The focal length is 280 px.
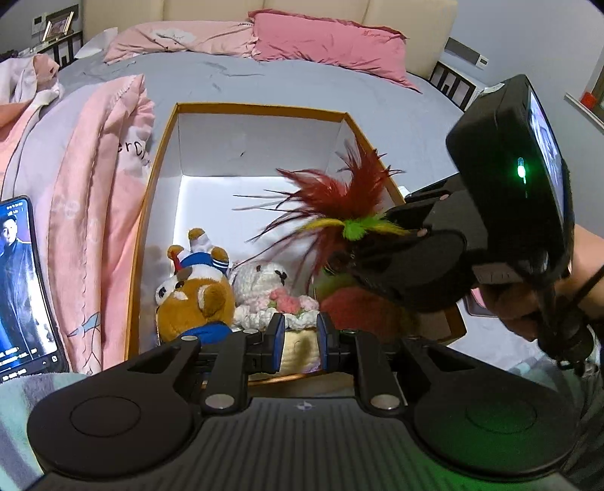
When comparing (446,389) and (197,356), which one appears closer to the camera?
(446,389)

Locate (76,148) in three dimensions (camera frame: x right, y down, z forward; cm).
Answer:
(-21.6, -9.7, 19.1)

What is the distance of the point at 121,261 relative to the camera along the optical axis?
0.252 metres

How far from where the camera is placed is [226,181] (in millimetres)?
383

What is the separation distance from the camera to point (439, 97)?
1035 mm

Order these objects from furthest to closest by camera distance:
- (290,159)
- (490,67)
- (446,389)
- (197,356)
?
(490,67) > (290,159) > (197,356) > (446,389)

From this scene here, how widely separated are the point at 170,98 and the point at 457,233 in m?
0.654

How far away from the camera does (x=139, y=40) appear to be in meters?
0.748

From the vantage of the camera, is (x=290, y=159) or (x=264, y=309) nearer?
(x=264, y=309)

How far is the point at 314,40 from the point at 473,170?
1154mm

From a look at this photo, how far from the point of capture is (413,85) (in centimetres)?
96.9

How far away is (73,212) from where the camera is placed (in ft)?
0.587

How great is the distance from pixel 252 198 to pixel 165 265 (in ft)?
0.548

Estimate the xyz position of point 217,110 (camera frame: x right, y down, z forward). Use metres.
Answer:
(-0.102, -0.168, 0.300)

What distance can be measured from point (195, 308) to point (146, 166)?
266 millimetres

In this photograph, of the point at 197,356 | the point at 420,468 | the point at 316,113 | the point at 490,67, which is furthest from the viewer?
the point at 490,67

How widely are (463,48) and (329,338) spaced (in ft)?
6.022

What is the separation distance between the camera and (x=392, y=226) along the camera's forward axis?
19.9 cm

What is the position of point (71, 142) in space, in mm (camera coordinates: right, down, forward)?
(-223, -104, 188)

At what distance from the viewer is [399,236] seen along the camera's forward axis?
0.567 ft

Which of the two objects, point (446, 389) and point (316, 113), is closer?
point (446, 389)

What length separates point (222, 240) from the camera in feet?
1.057

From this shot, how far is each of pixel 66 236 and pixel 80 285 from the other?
1.70 inches
